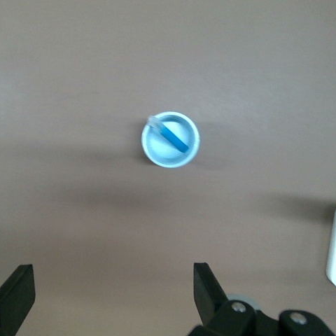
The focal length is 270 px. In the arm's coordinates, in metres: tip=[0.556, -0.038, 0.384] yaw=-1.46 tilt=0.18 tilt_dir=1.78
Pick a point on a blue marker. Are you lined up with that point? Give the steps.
Blue marker: pixel (174, 136)
Spot straight below the gripper: (159, 172)
Error right in the picture ≈ 0.031 m
Error up in the picture ≈ 0.072 m
Picture right, in the arm's axes = (cos(yaw), sin(yaw)) = (cos(-1.46), sin(-1.46)) = (0.111, -0.994)
Picture up, in the arm's axes = (-sin(yaw), cos(yaw)) = (0.994, 0.111)
Move = error right × picture right + error up × picture up = 0.031 × (0.111, -0.994) + 0.072 × (0.994, 0.111) = (0.075, -0.023) m
New position = tip + move = (0.556, -0.038) + (0.075, -0.023) = (0.631, -0.061) m
Distance to move = √(0.075² + (-0.023)²) = 0.078 m
Lined up (within 0.02 m)? 0.078 ≥ 0.02, so no
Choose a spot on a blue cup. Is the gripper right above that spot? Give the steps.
Blue cup: pixel (148, 143)
Spot straight below the gripper: (159, 172)
Error right in the picture ≈ -0.015 m
Error up in the picture ≈ 0.061 m
Picture right, in the arm's axes = (cos(yaw), sin(yaw)) = (cos(-1.46), sin(-1.46)) = (0.111, -0.994)
Picture up, in the arm's axes = (-sin(yaw), cos(yaw)) = (0.994, 0.111)
Move = error right × picture right + error up × picture up = -0.015 × (0.111, -0.994) + 0.061 × (0.994, 0.111) = (0.059, 0.022) m
New position = tip + move = (0.556, -0.038) + (0.059, 0.022) = (0.615, -0.016) m
Distance to move = √(0.059² + 0.022²) = 0.063 m
Lined up (within 0.02 m)? 0.063 ≥ 0.02, so no
